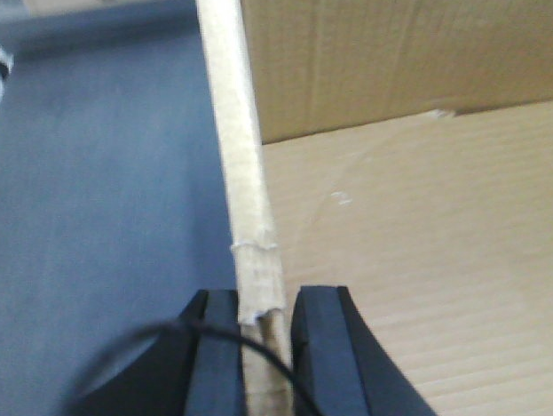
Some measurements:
(1) Which one is less deep in the scene, the surface at 473,30 or the surface at 375,397?
Solution: The surface at 375,397.
(2) Give me the range from the camera to the box floor at pixel 416,244. (in cm) Round it. Don't use digits.
Solution: Thirty centimetres.
(3) What distance separates the surface at 224,164 from the camera in cm? Round it. Don't use digits.
Solution: Eleven centimetres.
(4) How far off is the surface at 355,106 from whoever took this picture in cm? Round it. Don't use digits.
Solution: Thirty-two centimetres.
(5) Between the box floor at pixel 416,244 and the surface at 266,256, what's the distance in cm? Round it. Don't use digits.
Solution: Twenty-two centimetres.
(6) the depth at the surface at 82,341 in cm? Round it. Don't use digits.
Solution: Forty-eight centimetres.
